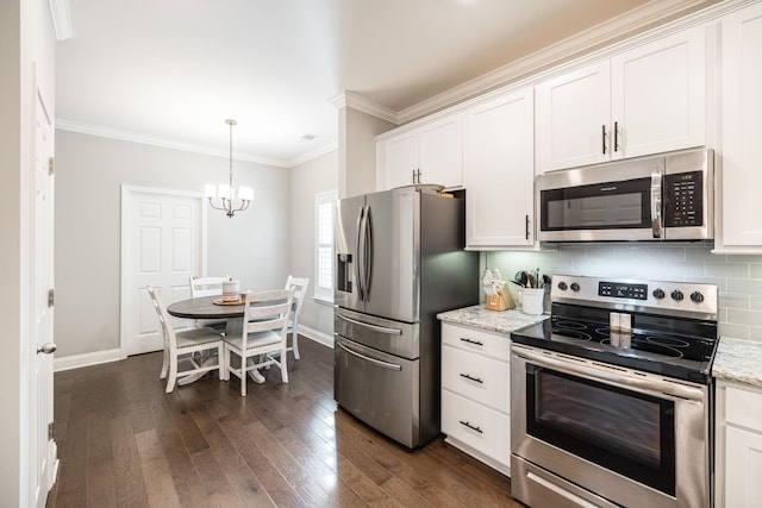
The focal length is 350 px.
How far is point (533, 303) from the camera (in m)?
2.38
